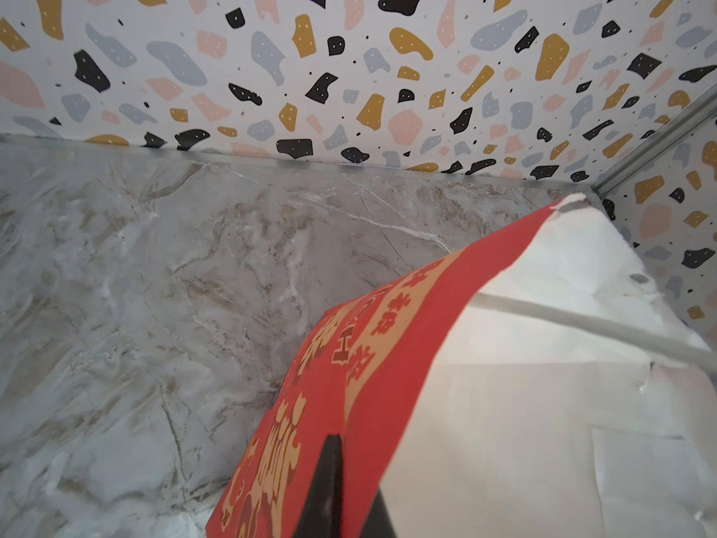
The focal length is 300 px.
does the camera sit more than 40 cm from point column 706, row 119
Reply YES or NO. YES
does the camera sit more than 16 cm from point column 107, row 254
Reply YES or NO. YES
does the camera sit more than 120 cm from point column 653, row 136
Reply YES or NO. NO
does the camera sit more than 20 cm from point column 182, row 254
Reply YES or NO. YES
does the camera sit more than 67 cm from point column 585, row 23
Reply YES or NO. NO
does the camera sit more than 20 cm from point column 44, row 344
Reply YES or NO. YES
